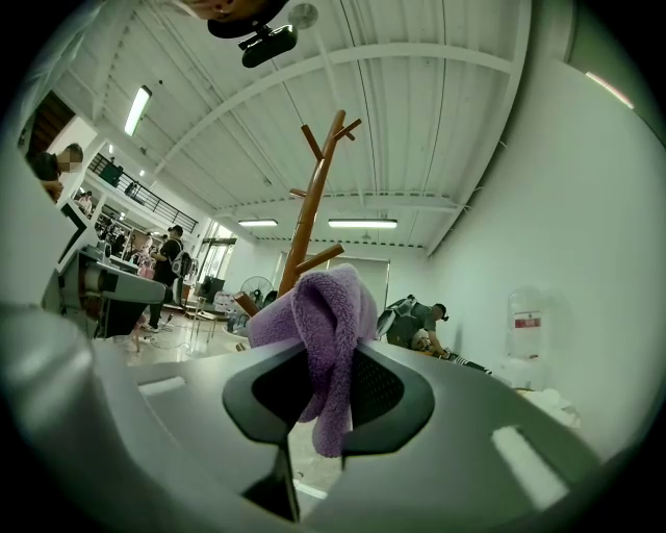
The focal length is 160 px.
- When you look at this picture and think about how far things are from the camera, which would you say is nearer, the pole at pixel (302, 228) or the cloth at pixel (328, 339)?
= cloth
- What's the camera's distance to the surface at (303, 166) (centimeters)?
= 205
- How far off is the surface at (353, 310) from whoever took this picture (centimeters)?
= 8
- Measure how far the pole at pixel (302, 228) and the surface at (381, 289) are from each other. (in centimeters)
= 384
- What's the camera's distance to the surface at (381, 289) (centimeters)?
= 384
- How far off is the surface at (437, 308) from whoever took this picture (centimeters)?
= 188
